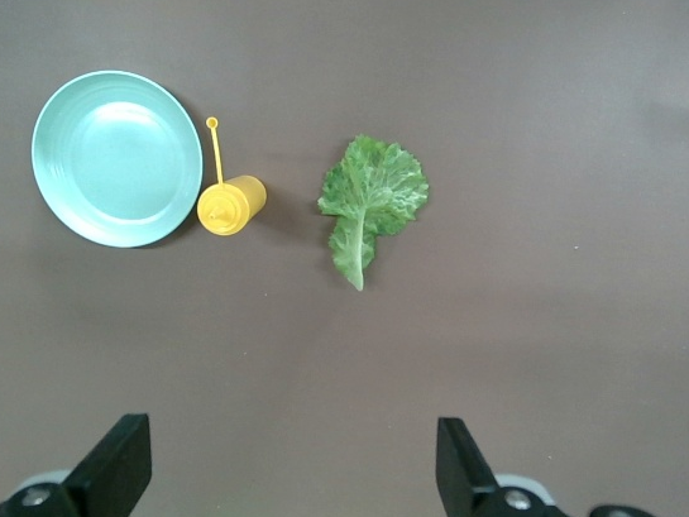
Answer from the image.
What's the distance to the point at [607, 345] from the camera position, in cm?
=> I'd estimate 61.9 centimetres.
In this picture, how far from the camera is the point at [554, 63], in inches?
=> That's 21.6 inches.
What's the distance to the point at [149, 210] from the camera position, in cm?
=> 57.7 centimetres.
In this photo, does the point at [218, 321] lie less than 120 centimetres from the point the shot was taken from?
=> Yes.
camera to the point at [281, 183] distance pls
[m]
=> Estimated at 0.578 metres.
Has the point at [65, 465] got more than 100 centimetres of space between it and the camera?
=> No.
